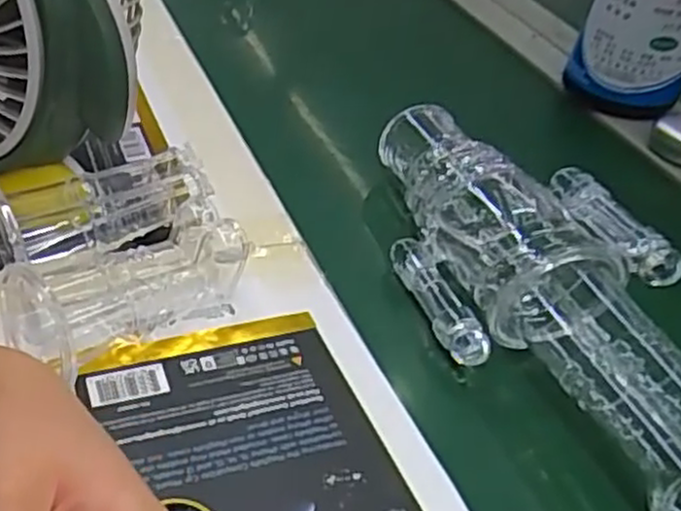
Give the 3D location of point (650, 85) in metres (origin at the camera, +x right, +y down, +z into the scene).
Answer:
(0.229, -0.132, 0.654)

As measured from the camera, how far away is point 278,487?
1.209 ft

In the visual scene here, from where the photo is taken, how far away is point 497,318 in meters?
0.461

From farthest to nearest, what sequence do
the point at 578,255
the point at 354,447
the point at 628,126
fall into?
the point at 628,126 > the point at 578,255 > the point at 354,447

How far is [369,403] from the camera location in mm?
415

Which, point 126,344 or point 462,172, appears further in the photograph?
point 462,172

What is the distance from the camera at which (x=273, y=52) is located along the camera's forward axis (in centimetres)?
88.3

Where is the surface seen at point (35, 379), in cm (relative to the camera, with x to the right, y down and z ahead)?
(-11.2, 4.6, 26.3)

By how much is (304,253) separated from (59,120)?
175 mm

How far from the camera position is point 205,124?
0.606 m

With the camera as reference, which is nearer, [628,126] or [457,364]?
[457,364]

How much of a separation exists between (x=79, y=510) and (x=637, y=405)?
296mm

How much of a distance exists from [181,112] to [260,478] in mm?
353

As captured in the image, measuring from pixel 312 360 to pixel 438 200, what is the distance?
14.1 centimetres

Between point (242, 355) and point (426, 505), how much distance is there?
11.9cm

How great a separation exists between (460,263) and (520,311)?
0.049m

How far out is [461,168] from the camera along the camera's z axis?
1.638ft

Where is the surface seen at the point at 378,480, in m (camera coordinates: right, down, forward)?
(0.015, 0.107, 0.382)

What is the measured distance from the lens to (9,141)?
1.388 feet

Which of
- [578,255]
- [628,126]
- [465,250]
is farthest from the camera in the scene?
[628,126]

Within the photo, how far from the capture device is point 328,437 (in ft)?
1.292

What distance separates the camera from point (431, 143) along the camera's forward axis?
533mm
